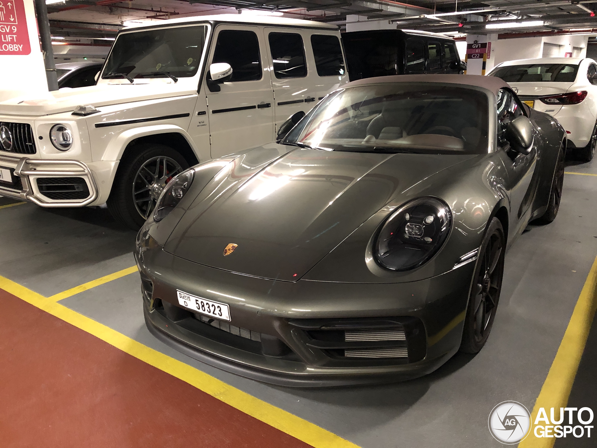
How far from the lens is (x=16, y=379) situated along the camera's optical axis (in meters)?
2.23

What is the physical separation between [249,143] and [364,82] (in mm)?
1740

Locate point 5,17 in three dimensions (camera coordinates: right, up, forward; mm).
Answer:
(-3624, 2552, 5766)

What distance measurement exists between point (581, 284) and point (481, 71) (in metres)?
24.6

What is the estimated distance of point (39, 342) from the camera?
8.27 feet

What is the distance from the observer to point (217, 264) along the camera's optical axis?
1.91m

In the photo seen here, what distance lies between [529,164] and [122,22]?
2088cm

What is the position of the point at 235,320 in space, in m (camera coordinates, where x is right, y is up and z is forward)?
(-0.24, -0.37, 1.77)

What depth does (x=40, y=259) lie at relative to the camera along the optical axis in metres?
3.65

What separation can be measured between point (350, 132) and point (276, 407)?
1687 millimetres

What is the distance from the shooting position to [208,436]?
1.84 meters

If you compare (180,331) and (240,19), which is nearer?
(180,331)

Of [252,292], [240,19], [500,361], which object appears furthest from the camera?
[240,19]

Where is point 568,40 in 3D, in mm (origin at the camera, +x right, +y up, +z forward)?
(17028, 11556, 29359)

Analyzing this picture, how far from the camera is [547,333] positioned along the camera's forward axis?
8.11 feet

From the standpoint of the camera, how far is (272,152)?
287 cm

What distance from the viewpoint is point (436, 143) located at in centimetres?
261

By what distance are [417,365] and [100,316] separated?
1.91 metres

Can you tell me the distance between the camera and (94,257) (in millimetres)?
3674

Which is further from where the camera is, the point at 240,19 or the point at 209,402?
the point at 240,19

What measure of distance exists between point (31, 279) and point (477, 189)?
9.88ft

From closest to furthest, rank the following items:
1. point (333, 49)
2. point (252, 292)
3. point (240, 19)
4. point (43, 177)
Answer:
point (252, 292) < point (43, 177) < point (240, 19) < point (333, 49)

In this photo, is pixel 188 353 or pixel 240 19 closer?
pixel 188 353
